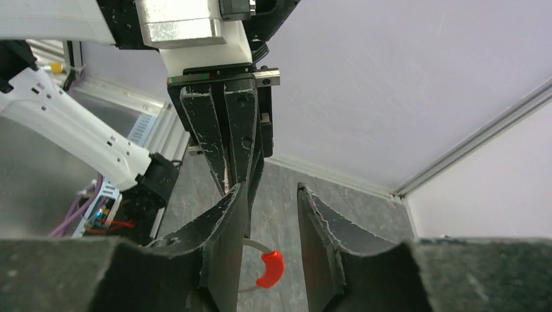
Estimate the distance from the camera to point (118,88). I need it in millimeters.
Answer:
703 mm.
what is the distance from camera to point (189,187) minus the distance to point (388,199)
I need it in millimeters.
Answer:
-264 mm.
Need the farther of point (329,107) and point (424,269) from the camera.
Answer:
Point (329,107).
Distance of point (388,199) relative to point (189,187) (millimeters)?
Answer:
618 mm.
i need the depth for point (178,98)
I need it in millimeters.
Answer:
195 mm.
